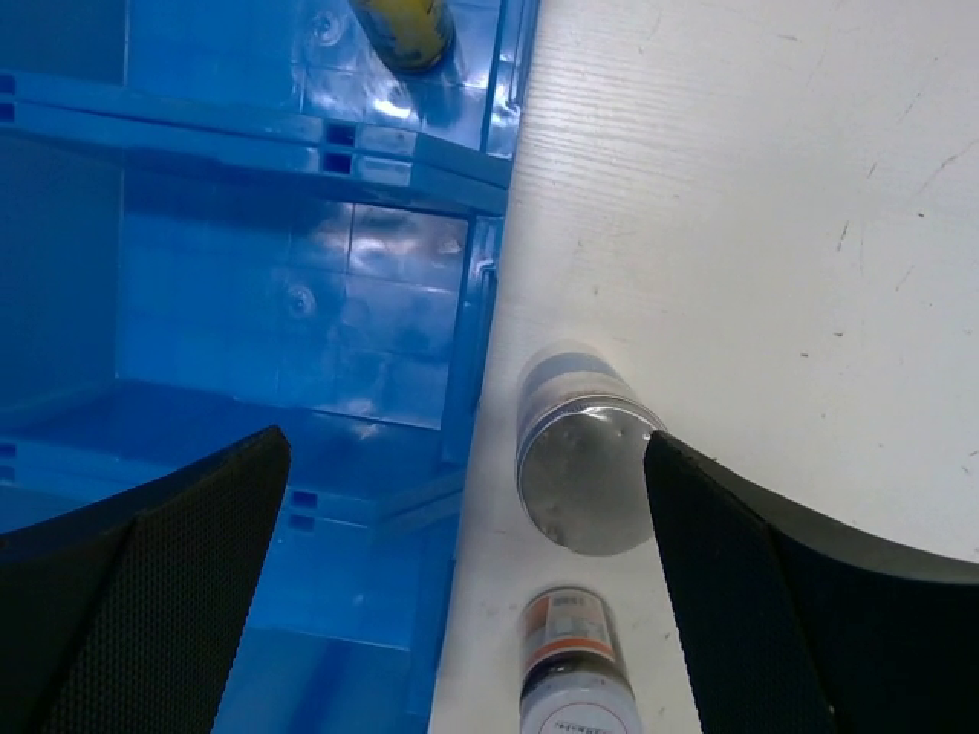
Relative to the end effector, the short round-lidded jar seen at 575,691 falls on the right.
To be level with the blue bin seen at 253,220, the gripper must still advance 20.4 cm.
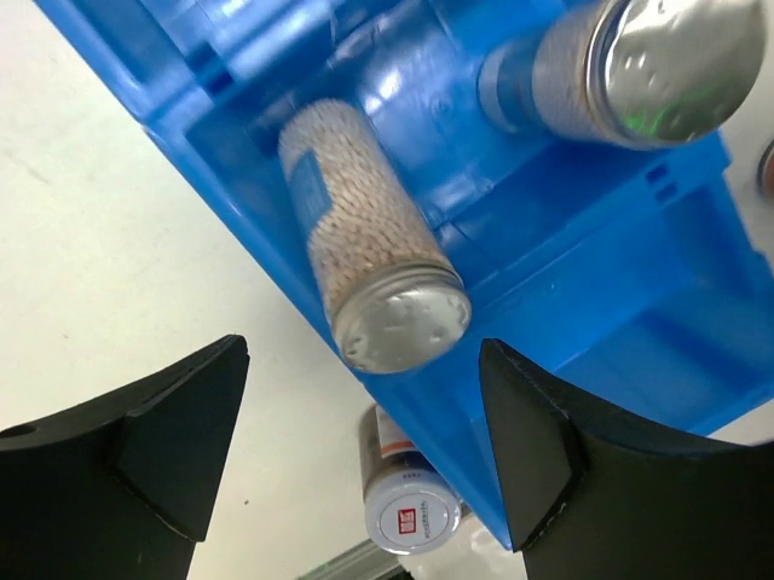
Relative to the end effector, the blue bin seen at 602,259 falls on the right.
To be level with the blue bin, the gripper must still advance 15.9 cm.
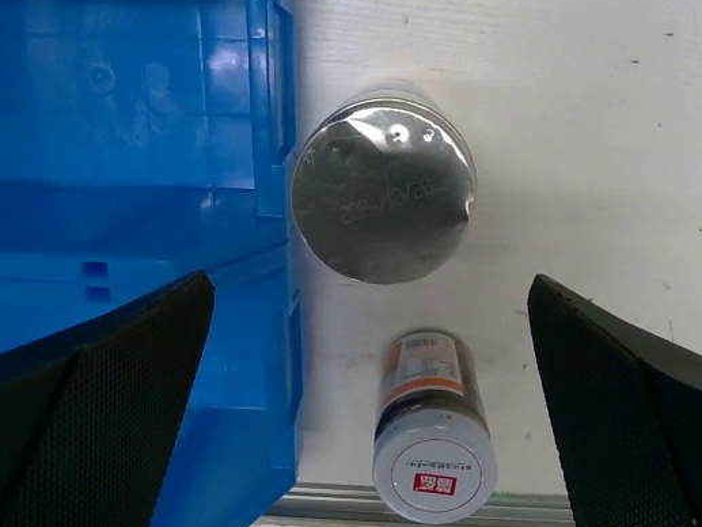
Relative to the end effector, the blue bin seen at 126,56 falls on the left.
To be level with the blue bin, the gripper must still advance 17.4 cm.
